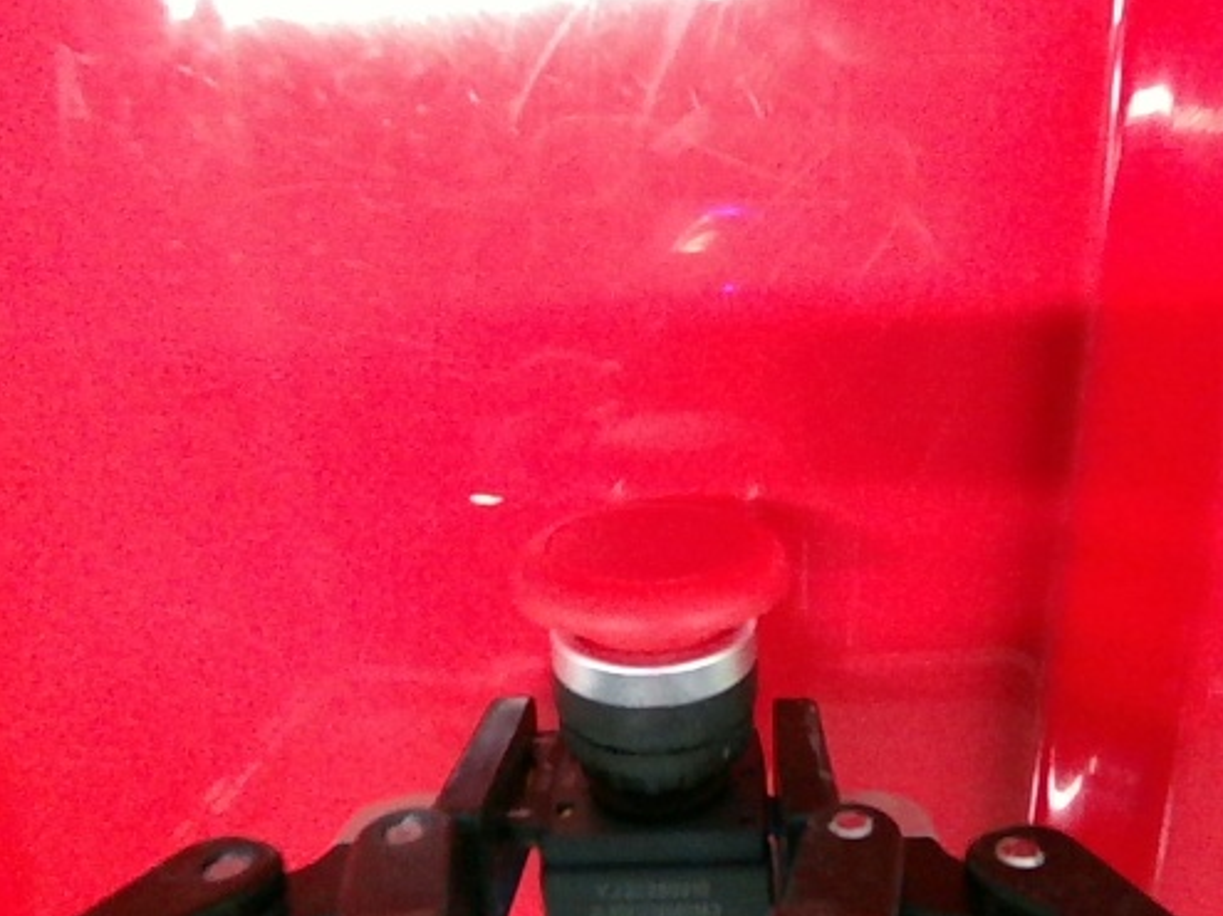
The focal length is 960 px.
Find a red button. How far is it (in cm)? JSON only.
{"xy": [649, 575], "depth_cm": 13.3}
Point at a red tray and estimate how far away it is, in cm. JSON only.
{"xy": [392, 216], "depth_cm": 15.1}
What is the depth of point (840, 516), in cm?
16.2
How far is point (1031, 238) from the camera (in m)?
0.149
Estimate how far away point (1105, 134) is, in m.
0.144
